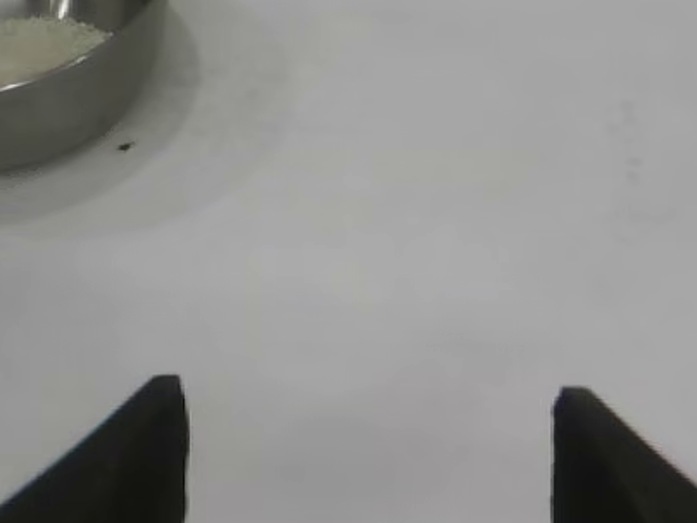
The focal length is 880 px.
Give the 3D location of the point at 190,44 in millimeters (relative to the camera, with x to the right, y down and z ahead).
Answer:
(-84, -116, 468)

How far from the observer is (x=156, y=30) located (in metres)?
0.399

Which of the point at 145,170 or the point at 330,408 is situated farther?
the point at 145,170

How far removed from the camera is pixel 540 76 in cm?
44.9

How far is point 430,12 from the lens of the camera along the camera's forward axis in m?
0.481

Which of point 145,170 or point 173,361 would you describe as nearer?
point 173,361

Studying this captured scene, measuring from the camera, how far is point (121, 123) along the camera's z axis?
43.6 centimetres

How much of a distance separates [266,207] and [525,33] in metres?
0.177

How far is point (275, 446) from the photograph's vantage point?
0.342 metres

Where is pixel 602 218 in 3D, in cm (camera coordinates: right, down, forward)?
(11.5, -2.0, 39.7)

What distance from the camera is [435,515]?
0.328 meters

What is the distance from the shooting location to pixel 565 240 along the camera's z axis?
39.1 centimetres

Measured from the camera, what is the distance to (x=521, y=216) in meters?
0.398

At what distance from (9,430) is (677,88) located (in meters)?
0.346

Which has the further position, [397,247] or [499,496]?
[397,247]

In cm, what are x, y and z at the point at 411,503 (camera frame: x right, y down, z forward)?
(2.3, 8.8, 33.0)

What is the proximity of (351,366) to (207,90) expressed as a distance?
0.173m

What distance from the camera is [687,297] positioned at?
0.374 m

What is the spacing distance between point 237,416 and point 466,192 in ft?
0.478

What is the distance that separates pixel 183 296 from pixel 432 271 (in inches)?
4.19
